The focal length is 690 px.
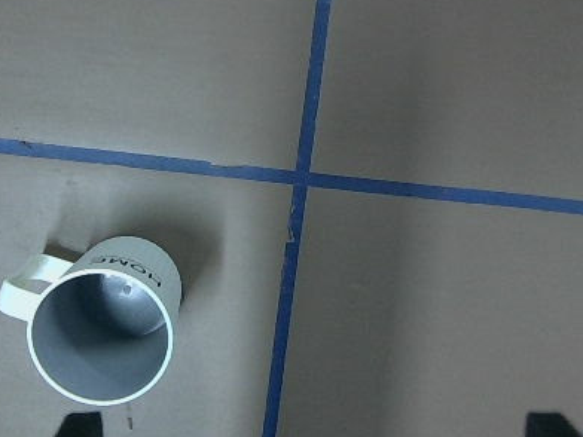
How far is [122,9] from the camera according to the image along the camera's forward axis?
0.45 metres

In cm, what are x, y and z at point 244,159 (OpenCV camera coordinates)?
(-3.3, -4.1, 48.0)

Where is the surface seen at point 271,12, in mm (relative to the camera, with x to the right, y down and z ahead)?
(-14, -139, 460)

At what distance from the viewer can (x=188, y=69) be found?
18.27 inches

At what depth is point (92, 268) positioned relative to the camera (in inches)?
15.56

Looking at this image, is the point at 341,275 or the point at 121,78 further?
the point at 341,275

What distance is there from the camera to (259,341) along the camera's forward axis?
50.7 cm

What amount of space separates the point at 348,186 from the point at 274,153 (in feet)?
0.19

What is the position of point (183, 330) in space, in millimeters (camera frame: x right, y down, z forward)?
(-78, 81, 502)

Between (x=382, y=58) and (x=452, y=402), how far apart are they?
0.26 meters

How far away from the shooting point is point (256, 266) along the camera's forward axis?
0.50 m

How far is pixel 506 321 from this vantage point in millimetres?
517

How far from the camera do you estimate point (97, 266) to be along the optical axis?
39.5cm

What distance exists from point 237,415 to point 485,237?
223 mm

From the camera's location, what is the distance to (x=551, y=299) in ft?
1.69

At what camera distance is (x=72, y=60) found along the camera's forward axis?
45.7 centimetres

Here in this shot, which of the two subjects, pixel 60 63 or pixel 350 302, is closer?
pixel 60 63

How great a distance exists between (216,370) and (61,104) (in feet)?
0.72

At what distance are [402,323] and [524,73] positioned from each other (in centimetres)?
19.6

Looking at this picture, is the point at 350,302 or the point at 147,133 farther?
the point at 350,302

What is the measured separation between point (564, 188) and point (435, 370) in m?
0.16
